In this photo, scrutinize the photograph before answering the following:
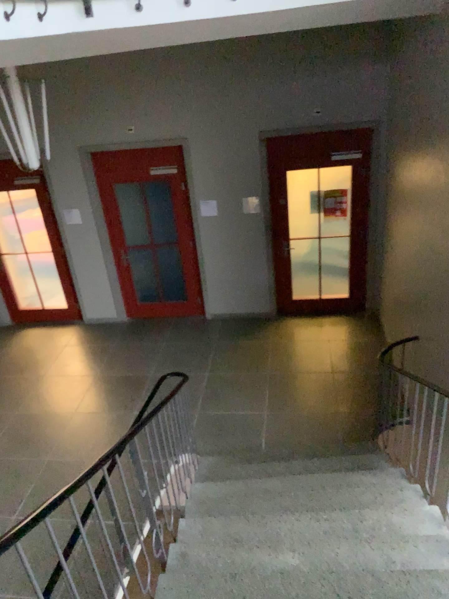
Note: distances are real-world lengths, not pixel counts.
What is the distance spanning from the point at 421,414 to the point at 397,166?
2.20 metres

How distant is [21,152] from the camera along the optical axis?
398cm

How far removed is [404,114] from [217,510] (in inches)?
134

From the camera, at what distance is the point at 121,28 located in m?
2.83

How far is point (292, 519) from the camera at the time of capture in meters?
3.12

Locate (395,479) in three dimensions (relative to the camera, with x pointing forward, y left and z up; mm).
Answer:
(3736, -1283, -1394)

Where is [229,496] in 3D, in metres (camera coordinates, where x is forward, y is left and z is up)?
(3.53, -0.04, -1.43)

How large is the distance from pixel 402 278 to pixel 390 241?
0.37m

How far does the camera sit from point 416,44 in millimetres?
3844

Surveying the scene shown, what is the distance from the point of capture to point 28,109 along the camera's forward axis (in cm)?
379

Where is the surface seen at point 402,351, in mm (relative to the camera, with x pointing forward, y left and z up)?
(4809, -1719, -558)

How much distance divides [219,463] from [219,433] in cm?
64

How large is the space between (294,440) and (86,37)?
367cm

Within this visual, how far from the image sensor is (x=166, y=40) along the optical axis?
3.06 m

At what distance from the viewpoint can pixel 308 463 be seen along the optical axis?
4.16 m

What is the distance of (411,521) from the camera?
3043mm

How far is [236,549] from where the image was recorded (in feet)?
9.01
